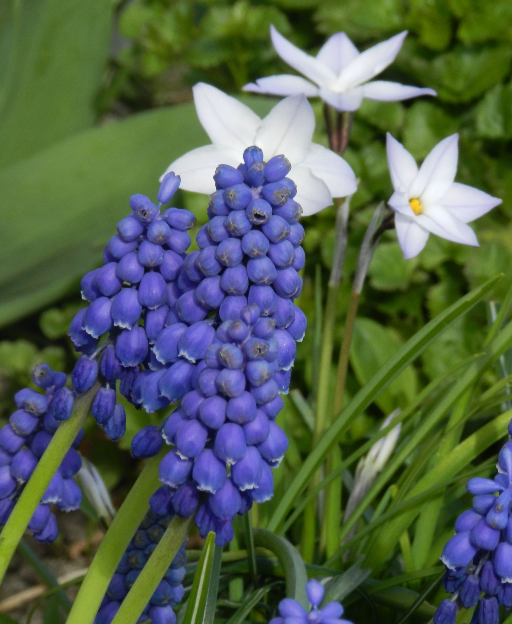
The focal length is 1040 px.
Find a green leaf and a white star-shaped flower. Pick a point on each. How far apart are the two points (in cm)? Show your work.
Green leaf: at (372, 393), depth ~ 22.8 cm
White star-shaped flower: at (273, 142), depth ~ 22.2 cm
Difference in the image plane ~ 5.8 cm
Depth difference = 22.8 - 22.2 = 0.6 cm
Total distance = sqrt(difference in the image plane**2 + depth difference**2) = sqrt(5.8**2 + 0.6**2) = 5.8 cm
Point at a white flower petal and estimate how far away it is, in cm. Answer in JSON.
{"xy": [202, 166], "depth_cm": 22.1}
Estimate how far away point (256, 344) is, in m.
0.16
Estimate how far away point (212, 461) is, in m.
0.17
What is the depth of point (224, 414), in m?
0.17
